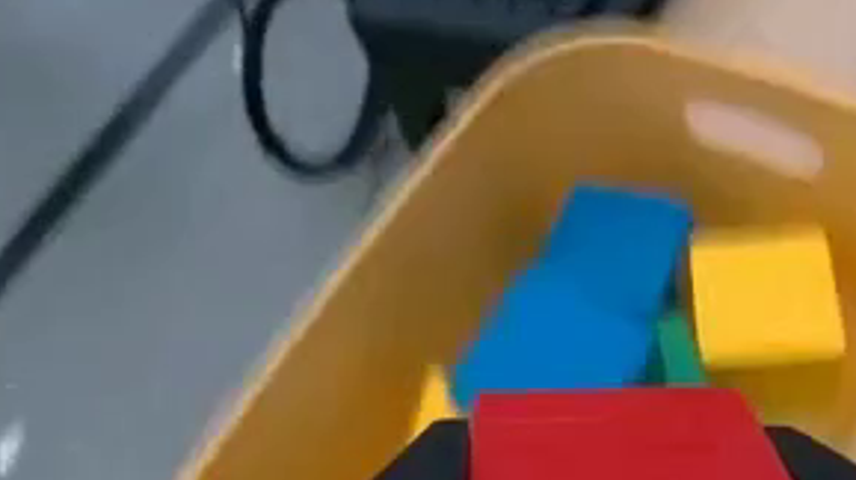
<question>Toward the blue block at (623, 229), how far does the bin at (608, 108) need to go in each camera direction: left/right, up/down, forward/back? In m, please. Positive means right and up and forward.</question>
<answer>(0.003, -0.028, -0.006)</answer>
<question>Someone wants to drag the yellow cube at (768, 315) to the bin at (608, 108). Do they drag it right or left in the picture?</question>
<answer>left</answer>
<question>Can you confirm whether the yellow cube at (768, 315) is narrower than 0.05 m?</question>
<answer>Yes.</answer>
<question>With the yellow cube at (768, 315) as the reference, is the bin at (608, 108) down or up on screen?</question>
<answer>up</answer>
